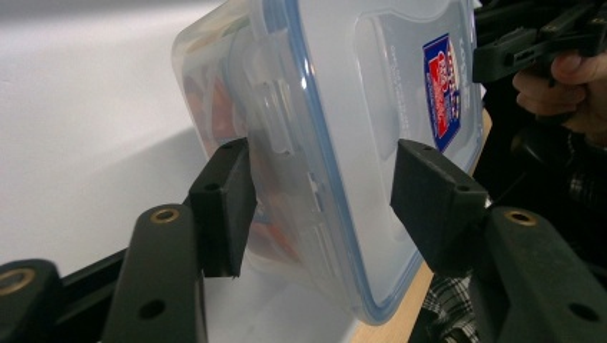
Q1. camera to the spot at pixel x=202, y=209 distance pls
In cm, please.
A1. 7.7 cm

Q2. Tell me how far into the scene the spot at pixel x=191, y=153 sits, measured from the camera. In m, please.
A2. 0.159 m

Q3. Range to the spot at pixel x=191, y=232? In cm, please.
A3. 6.8 cm

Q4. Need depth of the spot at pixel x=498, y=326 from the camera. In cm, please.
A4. 6.2 cm

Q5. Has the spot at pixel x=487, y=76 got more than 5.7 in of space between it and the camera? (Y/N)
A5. Y

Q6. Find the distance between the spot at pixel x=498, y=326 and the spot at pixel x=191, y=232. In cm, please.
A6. 6.7 cm

